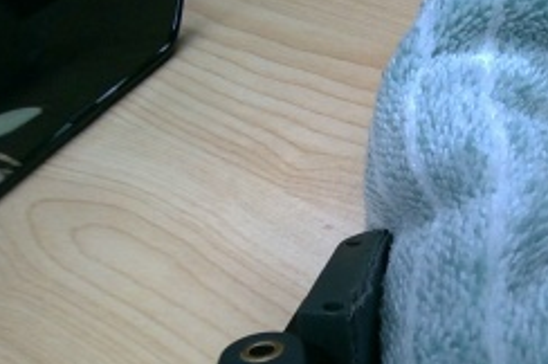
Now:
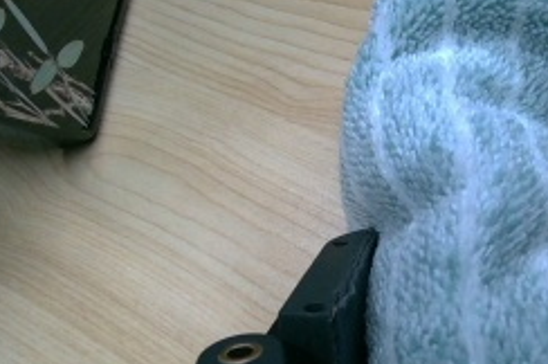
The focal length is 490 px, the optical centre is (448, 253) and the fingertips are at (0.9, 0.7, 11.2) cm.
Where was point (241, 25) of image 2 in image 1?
[241, 80]
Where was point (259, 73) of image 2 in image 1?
[258, 135]
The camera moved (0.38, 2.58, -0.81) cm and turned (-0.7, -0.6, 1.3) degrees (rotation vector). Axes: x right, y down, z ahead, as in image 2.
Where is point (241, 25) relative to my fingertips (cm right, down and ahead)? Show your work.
Same point in image 1: (241, 80)
Lens distortion: small
Corrected for the turn = (241, 80) rotated by (0.7, 0.6, -1.3) degrees = (242, 79)
Parallax in y = 79 - 25 = 54 px
Pixels from centre = 79 - 253 = -174 px
Depth = (focal length * move down - pixels from centre * move ahead) / parallax = (490 * 2.58 - (-174) * (-0.81)) / 54 = (1264.2 - 140.94) / 54 = 1123.26 / 54 = 20.8 cm
Right of the camera = (x - centre x) * depth / focal length = (241 - 448) * 20.8 / 490 = -8.8 cm
Down from the camera = (y - centre y) * depth / focal length = (25 - 253) * 20.8 / 490 = -9.7 cm
From the fingertips = (right, down, depth) - fingertips = (-8.8, -9.7, 20.8) - (0.9, 0.7, 11.2) = (-9.7, -10.4, 9.6) cm
Between the fingers? no
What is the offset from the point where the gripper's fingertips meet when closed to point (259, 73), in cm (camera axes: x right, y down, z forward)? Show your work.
Same point in image 1: (258, 135)
Lens distortion: small
Corrected for the turn = (258, 135) rotated by (0.7, 0.6, -1.3) degrees = (261, 133)
Parallax in y = 133 - 73 = 60 px
Pixels from centre = 133 - 253 = -120 px
Depth = (focal length * move down - pixels from centre * move ahead) / parallax = (490 * 2.58 - (-120) * (-0.81)) / 60 = (1264.2 - 97.2) / 60 = 1167 / 60 = 19.4 cm
Right of the camera = (x - centre x) * depth / focal length = (259 - 448) * 19.4 / 490 = -7.5 cm
Down from the camera = (y - centre y) * depth / focal length = (73 - 253) * 19.4 / 490 = -7.1 cm
From the fingertips = (right, down, depth) - fingertips = (-7.5, -7.1, 19.4) - (0.9, 0.7, 11.2) = (-8.4, -7.8, 8.2) cm
Between the fingers? no
